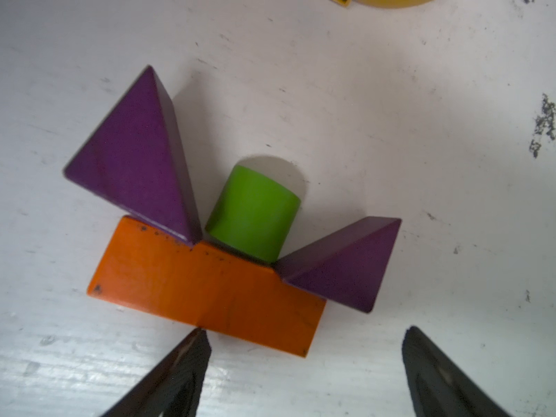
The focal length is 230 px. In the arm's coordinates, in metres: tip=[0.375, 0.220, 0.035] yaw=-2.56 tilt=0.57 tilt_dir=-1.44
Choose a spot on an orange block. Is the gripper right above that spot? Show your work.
Orange block: pixel (206, 288)
Going straight down, the gripper lands at: (302, 330)
Offset right in the picture ≈ -0.040 m
Offset up in the picture ≈ 0.020 m
Picture right, in the arm's axes = (cos(yaw), sin(yaw)) = (cos(-2.56), sin(-2.56)) = (-0.836, -0.549)
Picture up, in the arm's axes = (-sin(yaw), cos(yaw)) = (0.549, -0.836)
Move = offset right × picture right + offset up × picture up = -0.040 × (-0.836, -0.549) + 0.020 × (0.549, -0.836) = (0.044, 0.005) m
New position = tip + move = (0.375, 0.220) + (0.044, 0.005) = (0.419, 0.225) m
Distance to move = √(0.044² + 0.005²) = 0.044 m
Lined up (within 0.02 m)? 0.044 ≥ 0.02, so no
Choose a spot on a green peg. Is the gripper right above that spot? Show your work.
Green peg: pixel (253, 213)
Going straight down, the gripper lands at: (302, 330)
Offset right in the picture ≈ -0.022 m
Offset up in the picture ≈ 0.048 m
Picture right, in the arm's axes = (cos(yaw), sin(yaw)) = (cos(-2.56), sin(-2.56)) = (-0.836, -0.549)
Picture up, in the arm's axes = (-sin(yaw), cos(yaw)) = (0.549, -0.836)
Move = offset right × picture right + offset up × picture up = -0.022 × (-0.836, -0.549) + 0.048 × (0.549, -0.836) = (0.045, -0.028) m
New position = tip + move = (0.375, 0.220) + (0.045, -0.028) = (0.420, 0.192) m
Distance to move = √(0.045² + (-0.028)²) = 0.053 m
Lined up (within 0.02 m)? 0.053 ≥ 0.02, so no
